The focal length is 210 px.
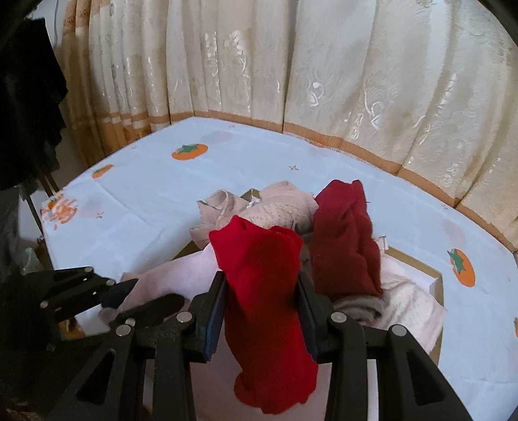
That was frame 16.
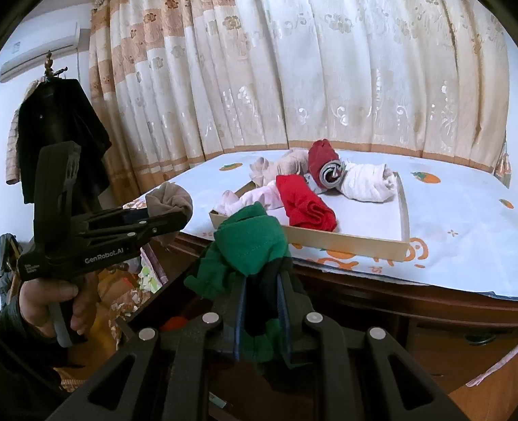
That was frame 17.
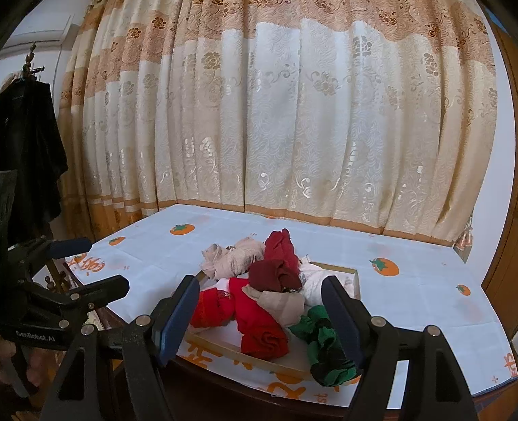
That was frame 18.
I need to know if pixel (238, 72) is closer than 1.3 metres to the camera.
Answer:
yes
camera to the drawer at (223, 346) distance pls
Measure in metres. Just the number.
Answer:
0.236
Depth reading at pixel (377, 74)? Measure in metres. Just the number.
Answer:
0.446
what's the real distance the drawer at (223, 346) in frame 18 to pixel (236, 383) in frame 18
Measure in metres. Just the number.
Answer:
0.056
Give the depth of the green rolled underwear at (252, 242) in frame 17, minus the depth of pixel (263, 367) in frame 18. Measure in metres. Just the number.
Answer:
-0.114
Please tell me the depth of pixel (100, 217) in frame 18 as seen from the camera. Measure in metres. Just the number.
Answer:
1.132
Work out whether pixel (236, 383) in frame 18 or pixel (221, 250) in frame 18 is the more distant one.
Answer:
pixel (221, 250) in frame 18
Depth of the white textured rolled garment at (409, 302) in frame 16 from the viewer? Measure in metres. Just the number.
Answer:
0.139
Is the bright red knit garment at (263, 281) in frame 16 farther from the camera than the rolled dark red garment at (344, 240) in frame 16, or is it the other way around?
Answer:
rolled dark red garment
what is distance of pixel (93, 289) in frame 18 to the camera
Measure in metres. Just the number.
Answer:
0.103
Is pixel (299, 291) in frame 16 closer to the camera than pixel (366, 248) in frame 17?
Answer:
yes
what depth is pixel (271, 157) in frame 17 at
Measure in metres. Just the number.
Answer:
0.726
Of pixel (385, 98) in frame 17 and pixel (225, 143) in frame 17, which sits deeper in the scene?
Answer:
pixel (225, 143) in frame 17
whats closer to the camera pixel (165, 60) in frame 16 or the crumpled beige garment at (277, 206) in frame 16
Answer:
crumpled beige garment at (277, 206) in frame 16
